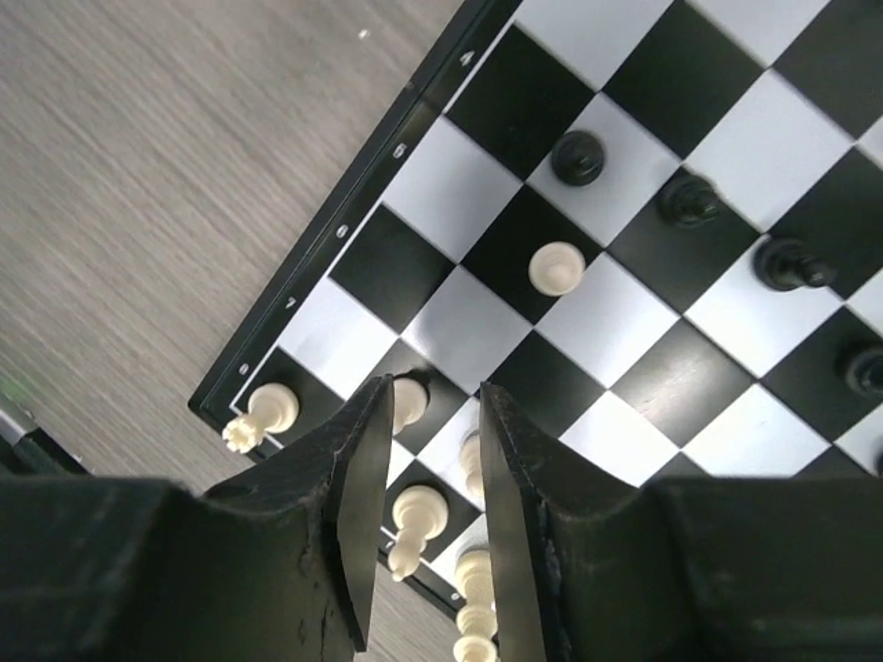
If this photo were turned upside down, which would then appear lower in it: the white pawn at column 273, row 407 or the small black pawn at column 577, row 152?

the small black pawn

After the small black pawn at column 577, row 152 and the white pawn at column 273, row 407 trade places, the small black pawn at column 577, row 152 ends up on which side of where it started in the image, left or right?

left

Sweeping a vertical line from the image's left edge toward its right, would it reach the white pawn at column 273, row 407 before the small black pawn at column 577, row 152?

yes

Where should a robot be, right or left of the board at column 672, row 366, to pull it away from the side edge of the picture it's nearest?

left

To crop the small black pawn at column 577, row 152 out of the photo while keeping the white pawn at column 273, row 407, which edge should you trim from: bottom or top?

top

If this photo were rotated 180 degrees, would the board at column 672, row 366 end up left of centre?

yes

